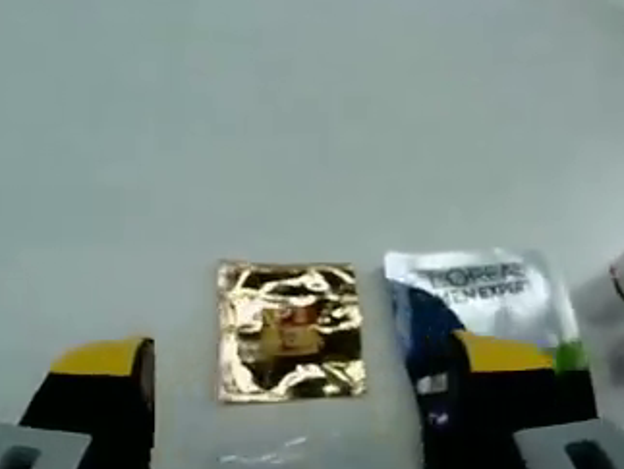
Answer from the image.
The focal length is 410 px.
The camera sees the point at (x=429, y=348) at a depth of 7.1 in.
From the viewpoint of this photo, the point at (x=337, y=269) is 7.7 in away.
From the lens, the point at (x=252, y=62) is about 9.8 in away.
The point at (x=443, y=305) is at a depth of 7.6 in.
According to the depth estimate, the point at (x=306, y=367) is 6.7 in from the camera.
